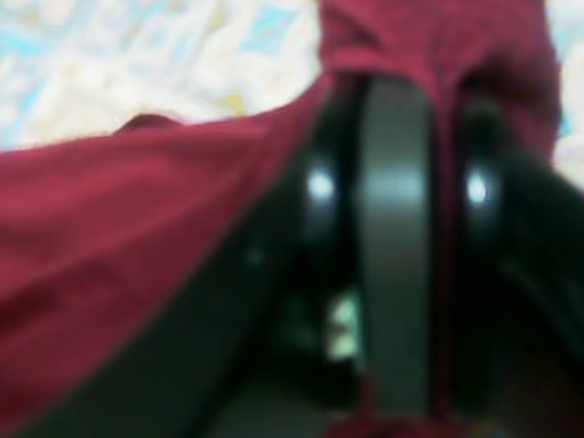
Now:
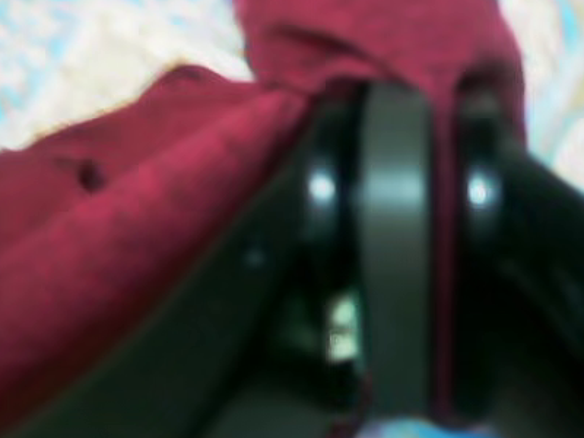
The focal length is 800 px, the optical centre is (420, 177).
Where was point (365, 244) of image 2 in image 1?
on the gripper
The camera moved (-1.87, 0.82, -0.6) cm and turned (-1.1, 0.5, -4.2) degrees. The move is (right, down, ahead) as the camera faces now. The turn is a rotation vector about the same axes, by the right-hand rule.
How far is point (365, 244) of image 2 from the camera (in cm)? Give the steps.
Same point in image 1: it moves with the camera, so can't triangulate
Depth by eye ≈ 9.2 cm
